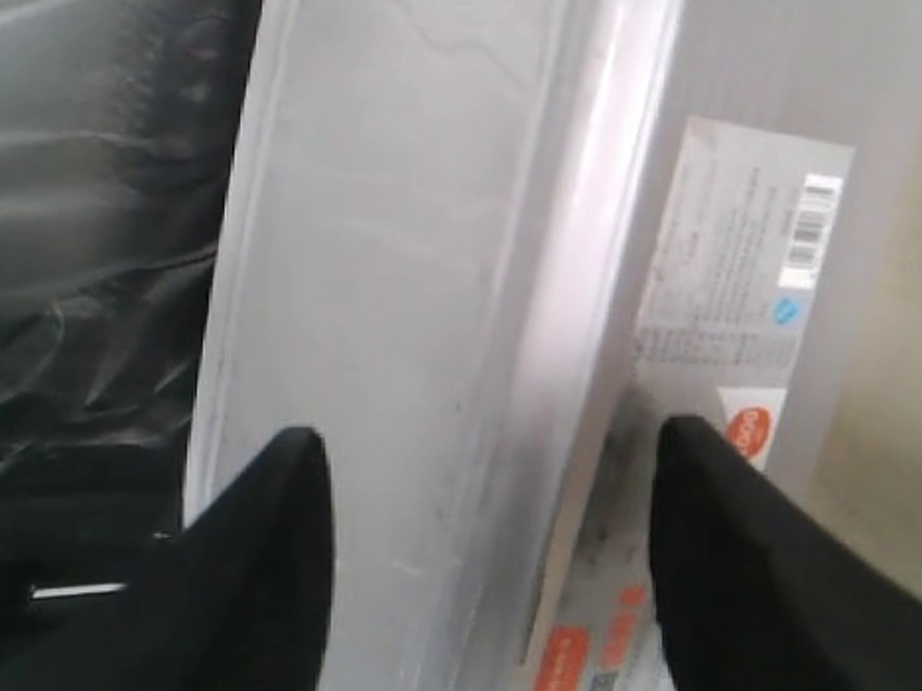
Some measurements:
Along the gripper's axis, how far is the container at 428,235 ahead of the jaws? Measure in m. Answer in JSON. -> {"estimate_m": 0.037}
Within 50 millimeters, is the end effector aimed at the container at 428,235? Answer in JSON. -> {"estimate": true}
